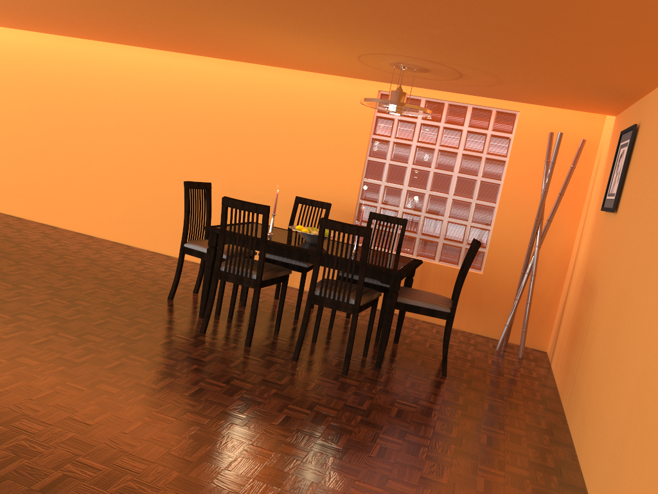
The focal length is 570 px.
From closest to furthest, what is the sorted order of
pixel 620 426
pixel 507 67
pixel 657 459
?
1. pixel 657 459
2. pixel 620 426
3. pixel 507 67

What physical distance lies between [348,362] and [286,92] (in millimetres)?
2576

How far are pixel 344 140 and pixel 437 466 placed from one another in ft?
9.67

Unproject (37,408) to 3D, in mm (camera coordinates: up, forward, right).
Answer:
(-599, 2120, -1084)

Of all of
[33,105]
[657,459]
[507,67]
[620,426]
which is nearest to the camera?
[657,459]

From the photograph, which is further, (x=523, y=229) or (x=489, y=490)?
(x=523, y=229)

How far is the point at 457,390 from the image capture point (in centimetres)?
314

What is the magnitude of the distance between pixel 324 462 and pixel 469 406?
3.62 ft

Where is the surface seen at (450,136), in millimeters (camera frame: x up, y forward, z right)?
(848, 4387, 938)

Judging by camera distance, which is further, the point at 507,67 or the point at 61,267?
the point at 61,267

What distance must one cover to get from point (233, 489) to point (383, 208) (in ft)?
9.98

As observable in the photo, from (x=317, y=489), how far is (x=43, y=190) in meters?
4.71

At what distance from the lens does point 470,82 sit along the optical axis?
344 cm

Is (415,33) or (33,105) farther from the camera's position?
(33,105)

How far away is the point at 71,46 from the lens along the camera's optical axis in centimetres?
529

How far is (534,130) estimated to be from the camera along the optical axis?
420 centimetres

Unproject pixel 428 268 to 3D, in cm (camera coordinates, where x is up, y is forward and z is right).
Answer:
(-17, 451, 79)

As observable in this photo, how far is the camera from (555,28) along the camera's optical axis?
2.08 meters

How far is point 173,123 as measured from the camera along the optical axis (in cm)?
505

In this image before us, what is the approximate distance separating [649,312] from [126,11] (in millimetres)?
3044

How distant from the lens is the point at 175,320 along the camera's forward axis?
134 inches

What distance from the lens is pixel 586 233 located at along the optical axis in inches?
147

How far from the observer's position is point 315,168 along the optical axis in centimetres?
471
